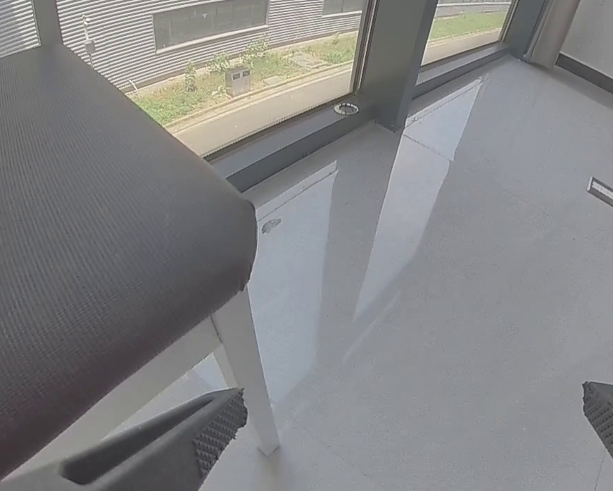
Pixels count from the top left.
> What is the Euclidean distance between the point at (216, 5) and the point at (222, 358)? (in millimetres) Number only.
636
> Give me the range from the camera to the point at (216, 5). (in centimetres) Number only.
60.7
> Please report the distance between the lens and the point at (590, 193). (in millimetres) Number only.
938
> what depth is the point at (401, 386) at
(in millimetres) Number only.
562
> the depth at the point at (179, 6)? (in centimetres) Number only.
56.1
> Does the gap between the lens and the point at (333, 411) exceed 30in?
No
